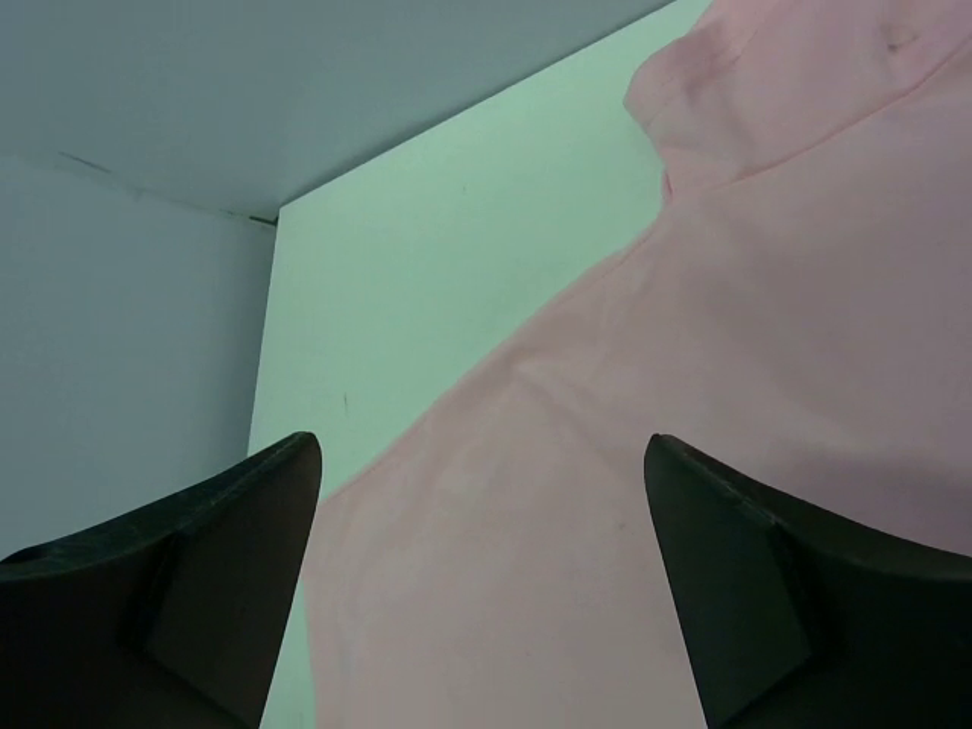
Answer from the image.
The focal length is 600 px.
the pink t-shirt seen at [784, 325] observed depth:
8 inches
the pink t-shirt side relative to gripper (left/right):
right
